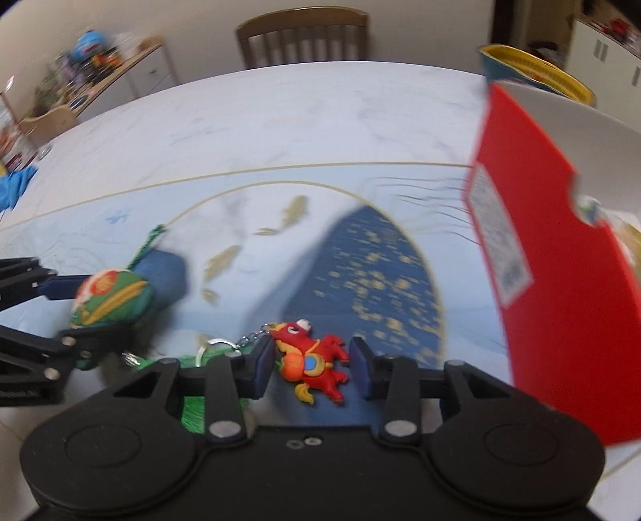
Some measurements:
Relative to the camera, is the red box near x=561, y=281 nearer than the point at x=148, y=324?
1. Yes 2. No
1

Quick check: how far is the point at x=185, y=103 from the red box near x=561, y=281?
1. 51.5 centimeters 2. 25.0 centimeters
1

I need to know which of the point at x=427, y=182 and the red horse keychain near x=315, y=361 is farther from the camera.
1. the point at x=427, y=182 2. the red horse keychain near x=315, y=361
1

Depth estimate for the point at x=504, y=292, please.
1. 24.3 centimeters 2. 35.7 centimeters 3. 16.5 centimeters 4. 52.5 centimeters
3

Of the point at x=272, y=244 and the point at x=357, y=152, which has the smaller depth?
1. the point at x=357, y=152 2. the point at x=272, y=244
2

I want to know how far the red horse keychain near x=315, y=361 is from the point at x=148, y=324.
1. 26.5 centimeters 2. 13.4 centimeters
2

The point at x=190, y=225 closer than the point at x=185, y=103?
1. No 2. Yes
2

